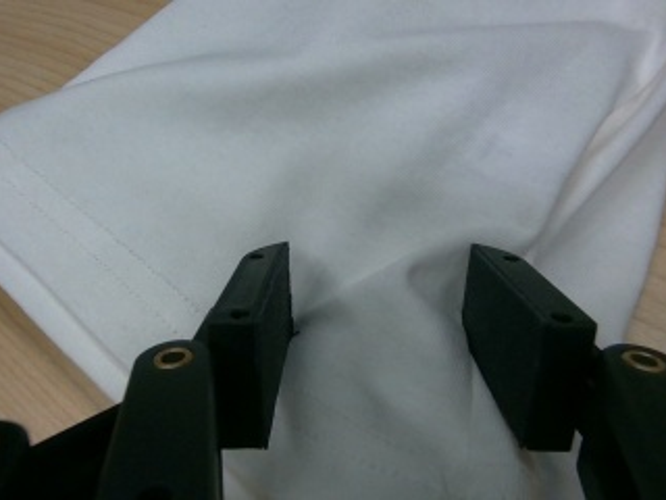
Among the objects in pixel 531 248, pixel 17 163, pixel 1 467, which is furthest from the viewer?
pixel 17 163

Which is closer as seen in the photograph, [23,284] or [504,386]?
[504,386]

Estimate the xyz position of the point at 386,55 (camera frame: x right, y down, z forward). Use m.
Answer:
(0.016, -0.060, 0.138)

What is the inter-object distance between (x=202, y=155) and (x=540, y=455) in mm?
112

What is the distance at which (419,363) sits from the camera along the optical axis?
9.2 centimetres

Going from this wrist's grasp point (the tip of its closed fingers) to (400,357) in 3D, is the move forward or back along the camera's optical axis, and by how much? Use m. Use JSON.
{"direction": "back", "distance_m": 0.020}

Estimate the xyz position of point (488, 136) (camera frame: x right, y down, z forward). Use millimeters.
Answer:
(42, -30, 121)

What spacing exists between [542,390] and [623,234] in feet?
0.167

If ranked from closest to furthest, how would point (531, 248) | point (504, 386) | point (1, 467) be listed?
1. point (1, 467)
2. point (504, 386)
3. point (531, 248)

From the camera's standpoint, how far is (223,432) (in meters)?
0.073

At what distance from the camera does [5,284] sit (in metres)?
0.116

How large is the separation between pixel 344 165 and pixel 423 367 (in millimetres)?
57

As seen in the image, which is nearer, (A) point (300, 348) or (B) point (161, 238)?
(A) point (300, 348)

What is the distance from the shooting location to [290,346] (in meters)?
0.097

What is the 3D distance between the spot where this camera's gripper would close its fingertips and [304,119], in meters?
0.053

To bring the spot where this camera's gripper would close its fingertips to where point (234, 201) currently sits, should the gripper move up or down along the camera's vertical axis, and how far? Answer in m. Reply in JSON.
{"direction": "up", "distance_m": 0.020}

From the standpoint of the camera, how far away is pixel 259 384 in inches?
2.79

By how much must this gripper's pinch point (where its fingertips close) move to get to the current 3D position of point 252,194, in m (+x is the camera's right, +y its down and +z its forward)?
(-0.031, -0.021, 0.010)

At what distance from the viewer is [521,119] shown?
12.3 cm

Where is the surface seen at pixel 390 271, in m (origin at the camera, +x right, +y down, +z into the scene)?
(0.013, 0.005, 0.100)

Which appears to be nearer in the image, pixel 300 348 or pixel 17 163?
pixel 300 348

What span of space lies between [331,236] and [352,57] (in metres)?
0.063

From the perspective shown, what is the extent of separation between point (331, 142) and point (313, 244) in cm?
3.4

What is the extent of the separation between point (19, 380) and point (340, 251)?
9.4 cm

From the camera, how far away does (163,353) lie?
68 mm

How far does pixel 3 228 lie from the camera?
0.118m

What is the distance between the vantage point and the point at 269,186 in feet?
0.405
